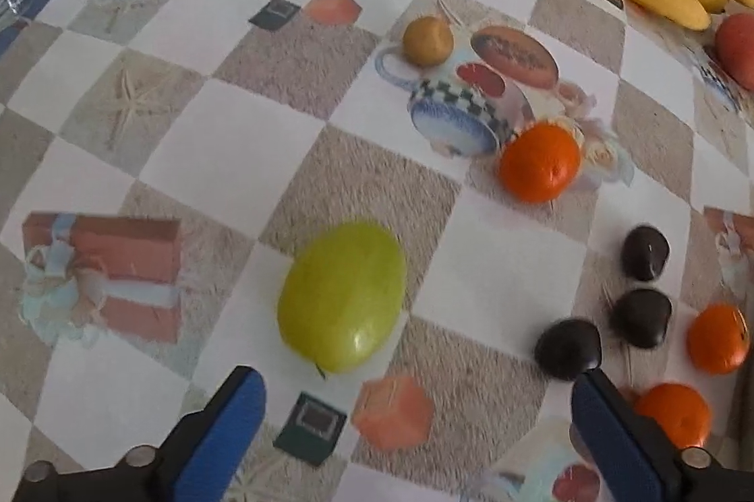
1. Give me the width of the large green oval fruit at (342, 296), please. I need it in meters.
0.04 m
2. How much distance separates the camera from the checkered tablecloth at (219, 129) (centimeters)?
17 cm
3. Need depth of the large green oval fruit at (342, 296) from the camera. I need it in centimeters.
12 cm
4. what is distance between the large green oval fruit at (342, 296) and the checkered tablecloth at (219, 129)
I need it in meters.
0.10 m
